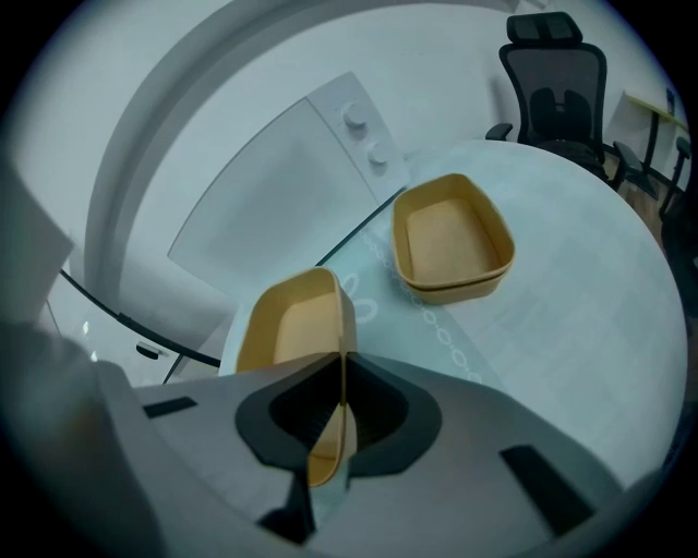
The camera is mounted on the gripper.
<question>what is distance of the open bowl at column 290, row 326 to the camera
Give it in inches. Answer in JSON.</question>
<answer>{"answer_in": 6.9}</answer>
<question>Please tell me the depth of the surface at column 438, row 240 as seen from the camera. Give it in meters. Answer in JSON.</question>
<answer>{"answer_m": 0.216}</answer>
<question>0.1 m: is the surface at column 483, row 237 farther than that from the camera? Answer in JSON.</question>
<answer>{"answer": true}</answer>
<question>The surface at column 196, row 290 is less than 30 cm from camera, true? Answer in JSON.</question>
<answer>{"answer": false}</answer>
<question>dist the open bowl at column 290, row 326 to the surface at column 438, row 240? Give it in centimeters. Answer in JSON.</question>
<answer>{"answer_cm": 22.7}</answer>
